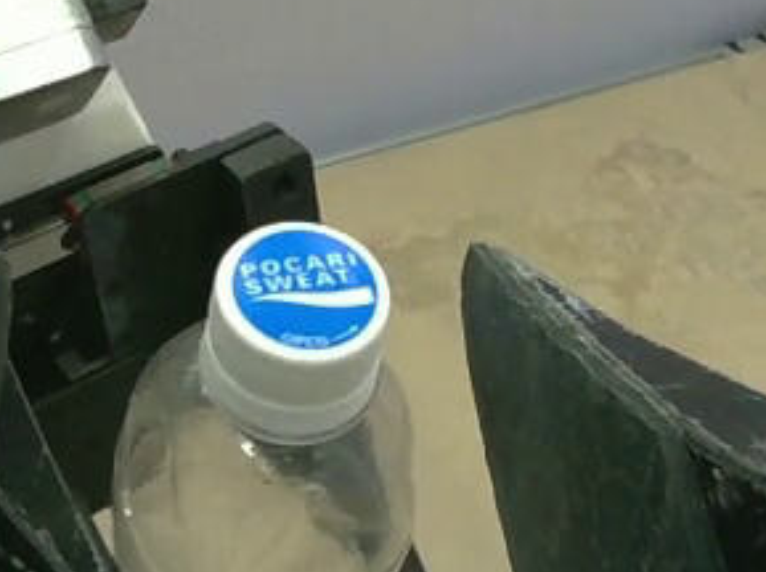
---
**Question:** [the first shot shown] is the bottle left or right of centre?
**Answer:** left

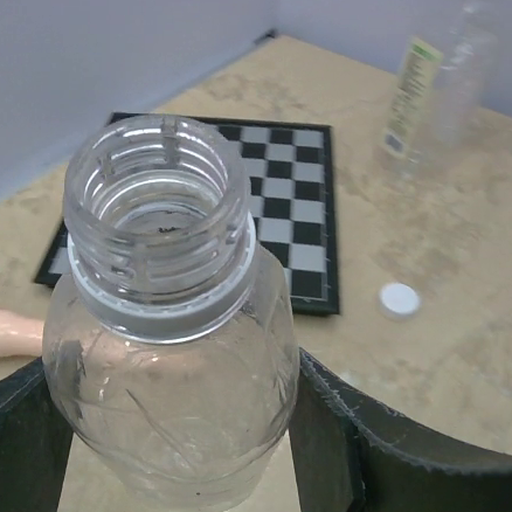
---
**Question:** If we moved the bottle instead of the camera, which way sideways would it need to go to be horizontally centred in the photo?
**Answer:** left

